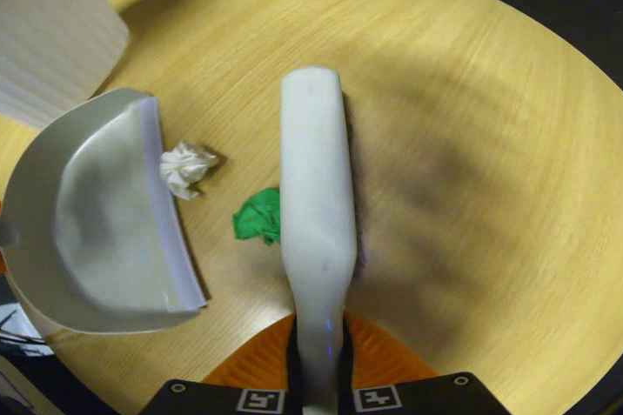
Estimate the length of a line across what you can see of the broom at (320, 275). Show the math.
True span ≈ 2.7 cm
Edge pixels: (287, 276), (352, 275)
Span in pixels = sqrt((352 - 287)^2 + (276 - 275)^2) = 65 px
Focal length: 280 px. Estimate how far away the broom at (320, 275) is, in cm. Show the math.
Depth = focal length * true span / span in pixels = 280 * 2.7 / 65 = 11.6 cm
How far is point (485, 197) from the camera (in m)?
0.170
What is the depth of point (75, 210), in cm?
20.2
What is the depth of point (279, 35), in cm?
21.7
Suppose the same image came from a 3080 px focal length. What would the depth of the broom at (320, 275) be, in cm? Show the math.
Depth = focal length * true span / span in pixels = 3080 * 2.7 / 65 = 127.9 cm
